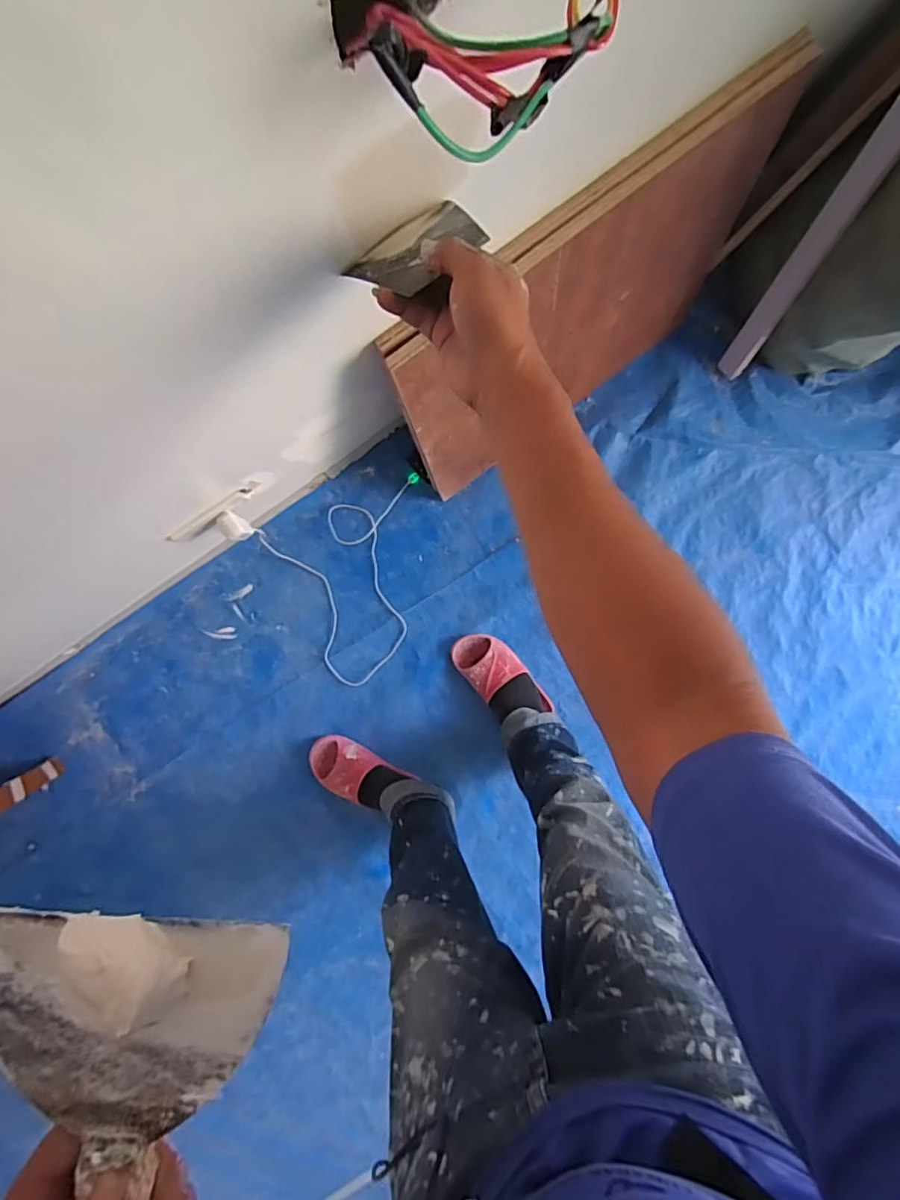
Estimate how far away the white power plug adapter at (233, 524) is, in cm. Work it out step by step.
Edges: (221, 513), (247, 539)
Actual size ≈ 5.8 cm
Size in pixels = √((247 - 221)² + (539 - 513)²) = 37 px
Focal length ≈ 560 px
Distance from the camera = focal length · actual size / size in pixels = 560 · 5.8 / 37 = 87.8 cm
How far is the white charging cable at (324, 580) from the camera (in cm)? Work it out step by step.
Edges: (329, 507), (386, 666)
Actual size ≈ 35.2 cm
Size in pixels = √((386 - 329)² + (666 - 507)²) = 169 px
Distance from the camera = focal length · actual size / size in pixels = 560 · 35.2 / 169 = 116.6 cm
